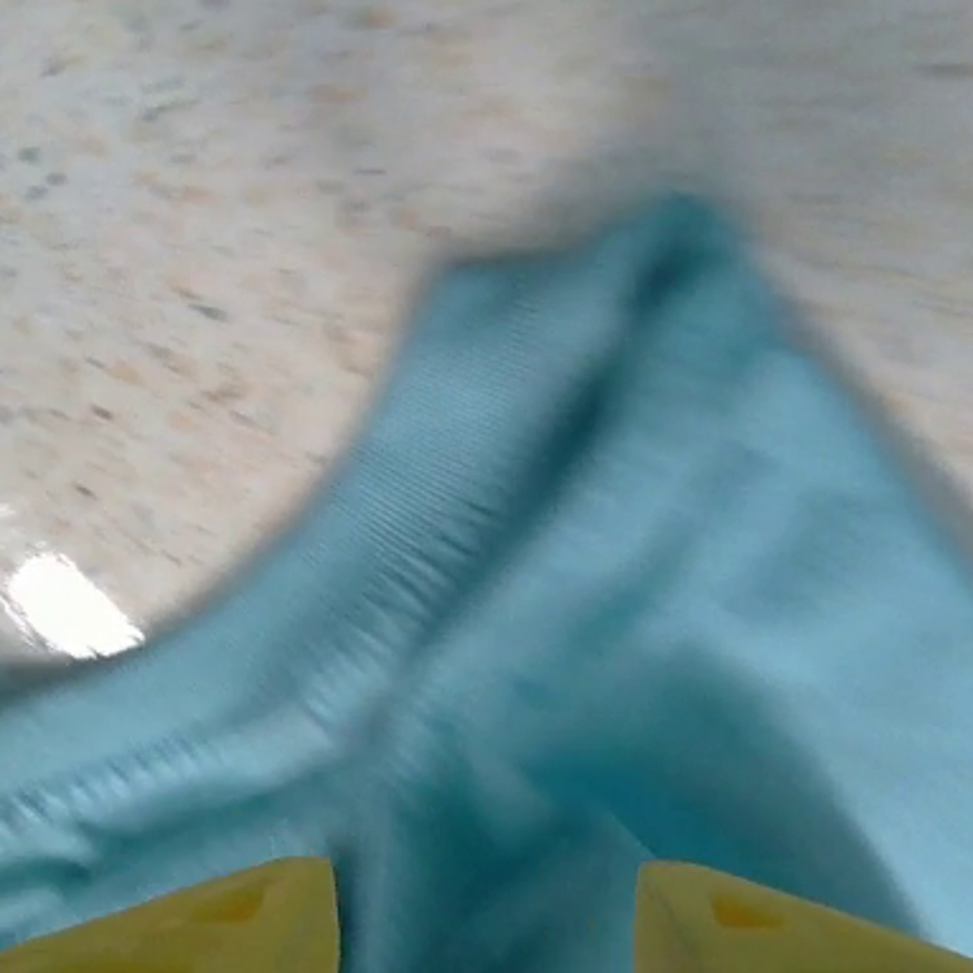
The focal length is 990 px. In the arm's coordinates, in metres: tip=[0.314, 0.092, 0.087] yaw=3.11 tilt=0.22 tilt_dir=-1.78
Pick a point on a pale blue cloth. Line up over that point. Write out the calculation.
Pale blue cloth: at (621, 603)
Going straight down, the gripper lands at: (472, 667)
Gap right in the picture ~ 0.024 m
Gap up in the picture ~ 0.010 m
Picture right, in the arm's axes = (cos(yaw), sin(yaw)) = (cos(3.11), sin(3.11)) = (-1.000, 0.032)
Picture up, in the arm's axes = (-sin(yaw), cos(yaw)) = (-0.032, -1.000)
Move = gap right * picture right + gap up * picture up = 0.024 * (-1.000, 0.032) + 0.010 * (-0.032, -1.000) = (-0.024, -0.009) m
New position = tip + move = (0.314, 0.092) + (-0.024, -0.009) = (0.290, 0.083) m
Distance to move = sqrt((-0.024)**2 + (-0.009)**2) = 0.026 m
Lined up to begin with (within 0.02 m)? 0.026 >= 0.02, so no
